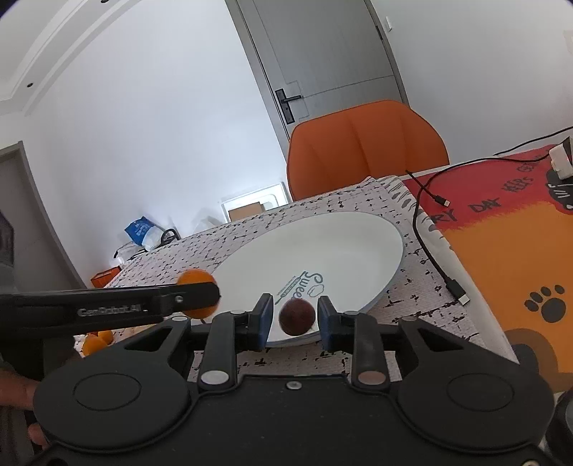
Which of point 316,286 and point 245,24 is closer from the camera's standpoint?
point 316,286

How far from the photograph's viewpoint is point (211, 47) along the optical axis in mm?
1392

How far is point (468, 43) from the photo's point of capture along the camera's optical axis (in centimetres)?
59.0

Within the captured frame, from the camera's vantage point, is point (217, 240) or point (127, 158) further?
point (127, 158)

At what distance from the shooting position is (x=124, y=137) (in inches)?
66.42

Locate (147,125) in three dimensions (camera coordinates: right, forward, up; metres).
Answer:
(-1.094, 1.650, 0.828)

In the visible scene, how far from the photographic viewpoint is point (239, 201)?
1827mm

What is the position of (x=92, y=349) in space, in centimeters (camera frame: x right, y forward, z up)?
(-25.8, 24.7, -14.3)

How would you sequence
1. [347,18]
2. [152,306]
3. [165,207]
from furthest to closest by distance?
[165,207], [347,18], [152,306]

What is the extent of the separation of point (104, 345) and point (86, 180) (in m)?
2.37

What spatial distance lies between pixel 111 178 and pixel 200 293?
2317mm

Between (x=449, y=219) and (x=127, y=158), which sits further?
(x=127, y=158)

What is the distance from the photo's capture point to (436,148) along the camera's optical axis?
2.141 ft

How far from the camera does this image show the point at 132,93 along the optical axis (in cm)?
153.6

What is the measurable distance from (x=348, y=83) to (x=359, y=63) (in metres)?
0.16

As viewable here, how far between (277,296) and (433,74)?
1.29 metres

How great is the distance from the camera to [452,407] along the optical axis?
40 millimetres

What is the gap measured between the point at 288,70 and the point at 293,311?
169.9 centimetres

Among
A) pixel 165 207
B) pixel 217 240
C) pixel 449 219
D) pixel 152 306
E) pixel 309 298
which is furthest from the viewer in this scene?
pixel 165 207

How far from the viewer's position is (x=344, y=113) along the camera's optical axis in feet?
2.53

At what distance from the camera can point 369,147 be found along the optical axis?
0.75 meters

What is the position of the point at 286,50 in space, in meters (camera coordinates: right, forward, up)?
(-0.049, 1.381, 1.165)

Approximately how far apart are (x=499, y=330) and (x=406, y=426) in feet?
0.50
